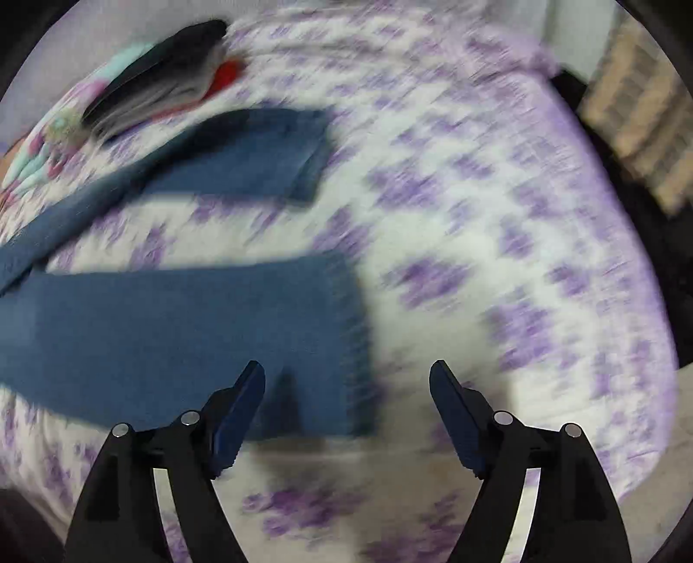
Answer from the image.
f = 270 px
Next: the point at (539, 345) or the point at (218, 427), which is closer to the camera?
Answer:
point at (218, 427)
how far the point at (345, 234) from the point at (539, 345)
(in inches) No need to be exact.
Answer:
7
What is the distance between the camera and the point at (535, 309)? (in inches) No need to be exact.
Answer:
7
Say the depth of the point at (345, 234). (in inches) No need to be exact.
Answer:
7
